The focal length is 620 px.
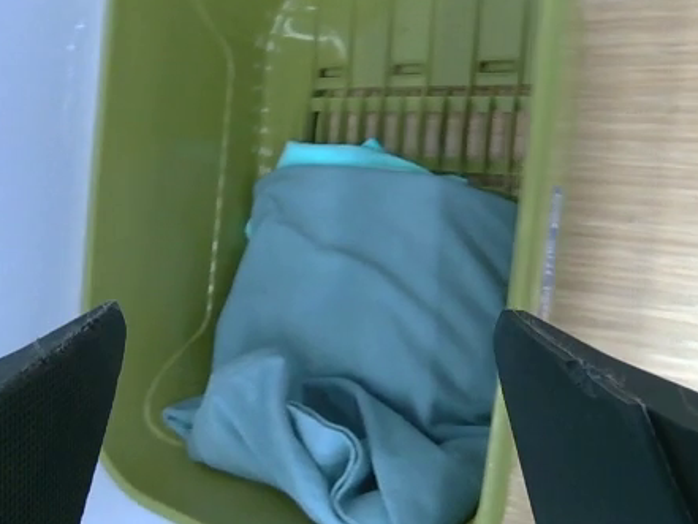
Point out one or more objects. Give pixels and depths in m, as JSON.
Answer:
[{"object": "crumpled slate blue-grey t-shirt", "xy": [367, 331], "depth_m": 0.381}, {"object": "olive-green tub", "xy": [146, 141], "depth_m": 0.394}]

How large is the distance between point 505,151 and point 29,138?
28.8 centimetres

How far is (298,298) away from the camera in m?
0.417

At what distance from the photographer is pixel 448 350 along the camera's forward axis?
35.5 cm

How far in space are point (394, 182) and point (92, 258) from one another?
0.192 meters

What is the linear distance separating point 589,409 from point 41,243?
33.4cm

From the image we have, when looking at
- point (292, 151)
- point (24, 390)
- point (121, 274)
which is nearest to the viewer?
point (24, 390)

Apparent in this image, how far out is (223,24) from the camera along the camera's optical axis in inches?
17.10

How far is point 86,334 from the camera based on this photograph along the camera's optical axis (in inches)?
4.79

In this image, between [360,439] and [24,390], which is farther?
[360,439]

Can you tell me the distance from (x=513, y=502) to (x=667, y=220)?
0.212 meters

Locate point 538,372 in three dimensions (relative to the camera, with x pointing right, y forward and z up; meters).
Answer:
(0.037, 0.124, -0.022)

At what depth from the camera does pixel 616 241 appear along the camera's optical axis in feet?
1.302

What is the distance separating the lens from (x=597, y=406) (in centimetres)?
9.9

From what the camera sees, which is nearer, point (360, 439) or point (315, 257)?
point (360, 439)

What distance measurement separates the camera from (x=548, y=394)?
0.390 ft

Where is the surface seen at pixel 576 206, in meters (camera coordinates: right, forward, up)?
(0.148, 0.406, 0.036)

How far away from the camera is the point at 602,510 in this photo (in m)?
0.098
